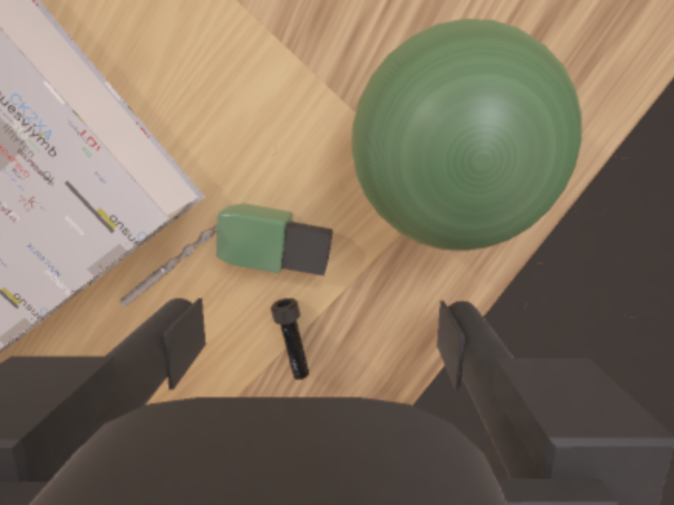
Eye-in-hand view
Guess how far the ball at pixel (467, 135) is from the lens. [centimeters]
Answer: 9.4 centimetres.
Quick one: how much further out is the bolt at pixel (291, 334) than the spot at (343, 67)? [centimeters]
Answer: 3.4 centimetres.
As seen in the photo, which lies farther from the camera: the spot at (98, 70) or the spot at (311, 380)?
Answer: The spot at (311, 380).
